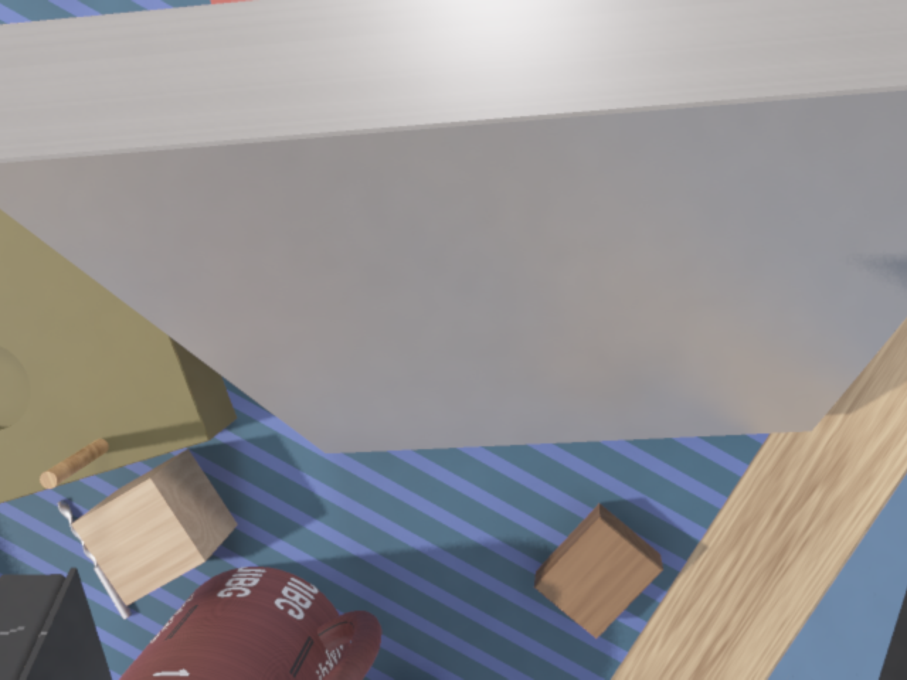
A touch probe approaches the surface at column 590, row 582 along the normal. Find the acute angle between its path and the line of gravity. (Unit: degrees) 0
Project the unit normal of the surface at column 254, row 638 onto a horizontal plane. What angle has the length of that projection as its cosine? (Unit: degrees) 0
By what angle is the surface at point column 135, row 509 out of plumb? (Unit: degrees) 90
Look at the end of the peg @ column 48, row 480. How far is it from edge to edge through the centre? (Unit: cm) 0.6
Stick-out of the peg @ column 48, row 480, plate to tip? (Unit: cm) 3.7
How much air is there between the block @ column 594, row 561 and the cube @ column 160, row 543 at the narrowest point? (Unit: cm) 11.7
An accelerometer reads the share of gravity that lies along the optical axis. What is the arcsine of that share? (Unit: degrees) 77
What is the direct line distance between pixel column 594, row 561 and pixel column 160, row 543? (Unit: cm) 15.6
